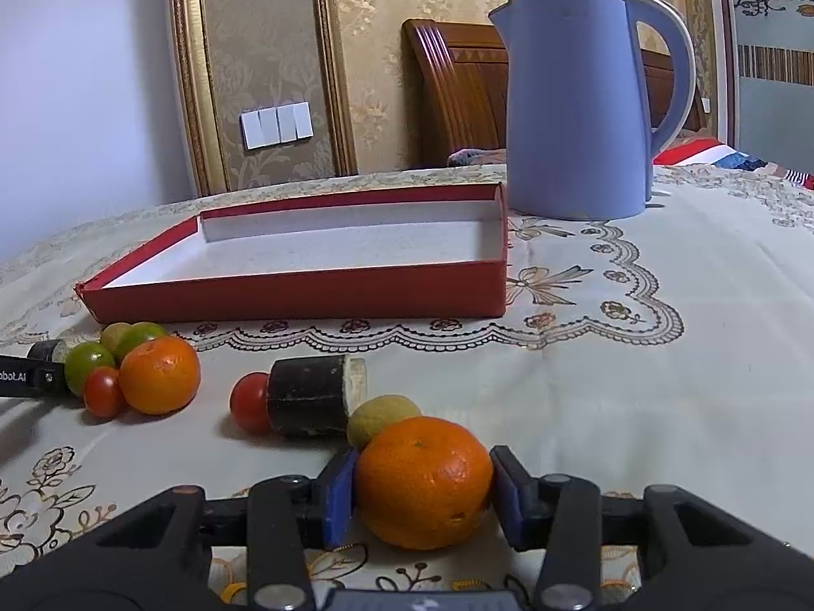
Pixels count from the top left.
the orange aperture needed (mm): 34
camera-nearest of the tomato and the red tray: tomato
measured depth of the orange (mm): 112
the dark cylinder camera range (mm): 182
